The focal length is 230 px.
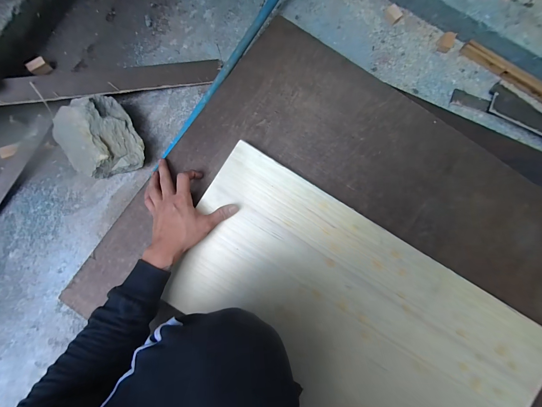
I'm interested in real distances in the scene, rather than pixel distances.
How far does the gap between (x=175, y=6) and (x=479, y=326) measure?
99.2cm

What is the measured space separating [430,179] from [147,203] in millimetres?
561

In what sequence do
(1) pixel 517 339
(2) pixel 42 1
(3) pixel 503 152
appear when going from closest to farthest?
(1) pixel 517 339, (2) pixel 42 1, (3) pixel 503 152

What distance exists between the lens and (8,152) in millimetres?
545

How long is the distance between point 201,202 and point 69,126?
1.157 ft

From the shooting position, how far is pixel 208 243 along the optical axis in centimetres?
44.0

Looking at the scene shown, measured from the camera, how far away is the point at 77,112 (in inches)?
19.00

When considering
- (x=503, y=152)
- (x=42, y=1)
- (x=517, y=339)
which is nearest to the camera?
(x=517, y=339)

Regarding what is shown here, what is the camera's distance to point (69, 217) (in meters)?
0.550

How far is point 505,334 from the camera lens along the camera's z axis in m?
0.435

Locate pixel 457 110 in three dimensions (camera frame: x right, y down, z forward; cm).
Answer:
(46.8, -23.3, 57.4)

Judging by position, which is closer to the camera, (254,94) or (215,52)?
(254,94)

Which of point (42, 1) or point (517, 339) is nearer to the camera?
point (517, 339)

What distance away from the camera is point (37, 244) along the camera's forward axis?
54.7 cm

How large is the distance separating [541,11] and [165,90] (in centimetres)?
90.9

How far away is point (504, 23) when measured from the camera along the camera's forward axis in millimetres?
530

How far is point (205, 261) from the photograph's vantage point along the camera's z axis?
0.439 metres

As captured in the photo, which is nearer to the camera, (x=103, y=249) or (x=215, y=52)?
(x=103, y=249)

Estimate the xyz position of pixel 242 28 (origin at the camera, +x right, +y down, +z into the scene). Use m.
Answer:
(-0.073, -0.453, 0.593)

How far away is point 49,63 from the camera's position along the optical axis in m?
0.558

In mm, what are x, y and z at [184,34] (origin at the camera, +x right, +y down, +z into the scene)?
(-220, -432, 587)

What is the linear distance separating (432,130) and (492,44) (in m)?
0.322

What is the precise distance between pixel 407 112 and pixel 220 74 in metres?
0.418
